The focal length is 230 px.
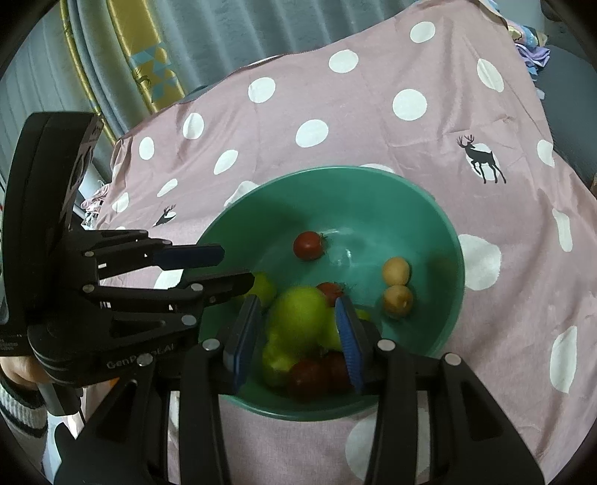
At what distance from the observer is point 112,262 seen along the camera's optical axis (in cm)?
11.3

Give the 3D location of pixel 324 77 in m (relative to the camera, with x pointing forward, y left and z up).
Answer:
(0.401, -0.054, 0.363)

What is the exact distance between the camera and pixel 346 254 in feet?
0.76

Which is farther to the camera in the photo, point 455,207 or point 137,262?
point 455,207

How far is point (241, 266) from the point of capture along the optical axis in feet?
0.76

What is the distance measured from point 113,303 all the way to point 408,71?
0.53 meters

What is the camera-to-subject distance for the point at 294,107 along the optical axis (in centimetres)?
43.5

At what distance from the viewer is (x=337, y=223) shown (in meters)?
0.24

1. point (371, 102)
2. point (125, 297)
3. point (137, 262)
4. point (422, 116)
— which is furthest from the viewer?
point (371, 102)

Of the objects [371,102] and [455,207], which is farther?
[371,102]

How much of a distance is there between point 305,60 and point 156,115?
45.1 cm

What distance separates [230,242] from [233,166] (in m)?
0.30

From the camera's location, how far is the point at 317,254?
0.23 meters

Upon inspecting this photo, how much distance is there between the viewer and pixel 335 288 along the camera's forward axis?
0.621 feet

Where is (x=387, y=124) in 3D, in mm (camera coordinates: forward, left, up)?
(356, -160, 219)

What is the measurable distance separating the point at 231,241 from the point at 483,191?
335 millimetres

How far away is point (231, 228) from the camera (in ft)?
0.72
